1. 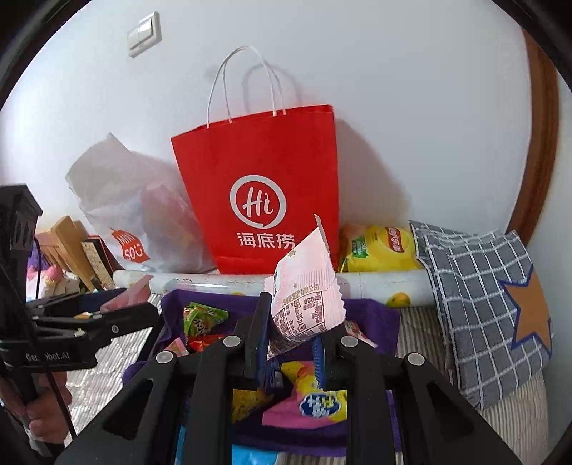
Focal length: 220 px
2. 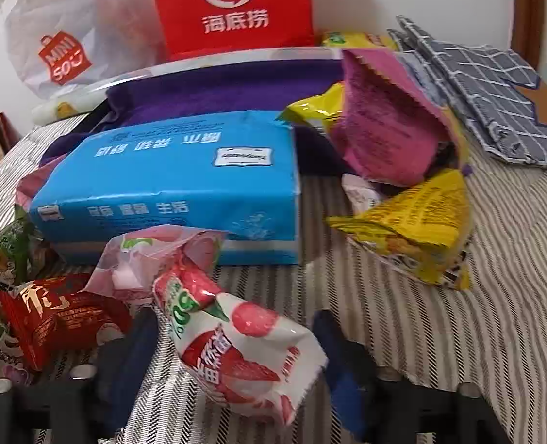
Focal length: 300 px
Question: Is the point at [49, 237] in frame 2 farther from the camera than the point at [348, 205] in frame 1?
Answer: no

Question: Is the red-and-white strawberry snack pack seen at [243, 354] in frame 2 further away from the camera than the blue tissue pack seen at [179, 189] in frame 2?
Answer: no

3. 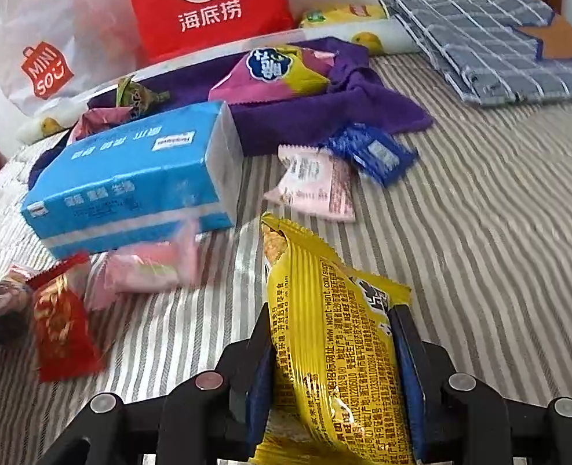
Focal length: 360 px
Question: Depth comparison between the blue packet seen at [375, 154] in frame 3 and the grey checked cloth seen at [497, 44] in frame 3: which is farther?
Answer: grey checked cloth

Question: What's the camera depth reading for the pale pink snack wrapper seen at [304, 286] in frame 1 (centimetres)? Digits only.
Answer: 8.3

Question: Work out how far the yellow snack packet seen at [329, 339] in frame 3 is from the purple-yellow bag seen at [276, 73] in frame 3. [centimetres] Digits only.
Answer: 25.5

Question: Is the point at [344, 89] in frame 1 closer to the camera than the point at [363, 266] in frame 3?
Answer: no

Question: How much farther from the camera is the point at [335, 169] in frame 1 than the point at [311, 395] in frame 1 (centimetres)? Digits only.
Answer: 7.9

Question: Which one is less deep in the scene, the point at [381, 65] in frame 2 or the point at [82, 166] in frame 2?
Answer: point at [381, 65] in frame 2

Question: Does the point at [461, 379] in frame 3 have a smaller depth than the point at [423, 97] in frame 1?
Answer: yes

